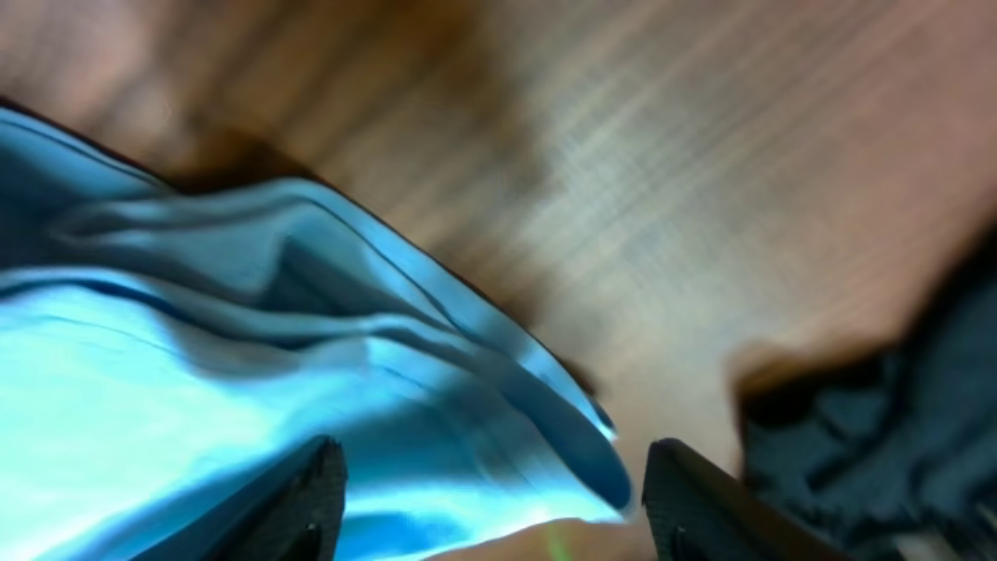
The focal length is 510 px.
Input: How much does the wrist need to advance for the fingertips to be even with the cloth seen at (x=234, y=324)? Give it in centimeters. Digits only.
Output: 1.4
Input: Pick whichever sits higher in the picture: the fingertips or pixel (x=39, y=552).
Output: the fingertips
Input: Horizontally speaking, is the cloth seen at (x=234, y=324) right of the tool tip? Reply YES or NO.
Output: NO
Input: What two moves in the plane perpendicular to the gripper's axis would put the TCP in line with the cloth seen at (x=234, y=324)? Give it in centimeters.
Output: left: 5.1 / up: 2.2
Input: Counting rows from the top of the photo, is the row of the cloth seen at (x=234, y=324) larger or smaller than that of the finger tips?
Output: smaller
